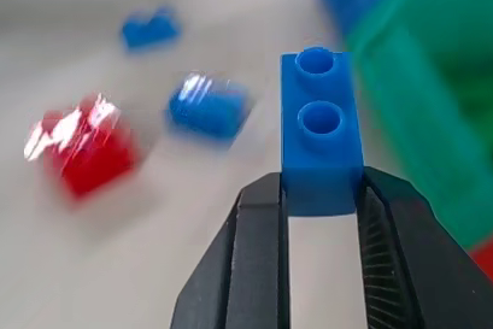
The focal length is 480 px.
Sweeping the glossy red studded block @ x=84, y=142 farther from the small blue brick @ x=321, y=129: fingers go on which side of the glossy red studded block @ x=84, y=142, right or left, in the camera view?
right
If a sheet slid horizontally across the camera's lens and covered the small blue brick @ x=321, y=129 before the glossy red studded block @ x=84, y=142, which side did it come in from, left or right?
right
If this were one lens of a stereo pair, which would show the smaller disparity between left and right images: the small blue brick @ x=321, y=129 or the glossy red studded block @ x=84, y=142?
the glossy red studded block
Under the rule 'ignore the small blue brick @ x=321, y=129 unless it is the nearer of it and the glossy red studded block @ x=84, y=142 to the lens', is the small blue brick @ x=321, y=129 ignored?
no
